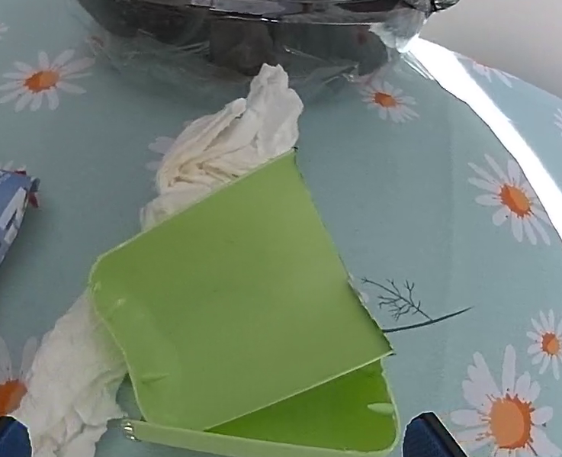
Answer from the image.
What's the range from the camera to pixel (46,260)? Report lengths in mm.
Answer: 194
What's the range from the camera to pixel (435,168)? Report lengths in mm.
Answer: 263
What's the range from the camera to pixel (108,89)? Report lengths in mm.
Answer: 263
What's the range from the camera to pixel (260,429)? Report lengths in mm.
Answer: 137
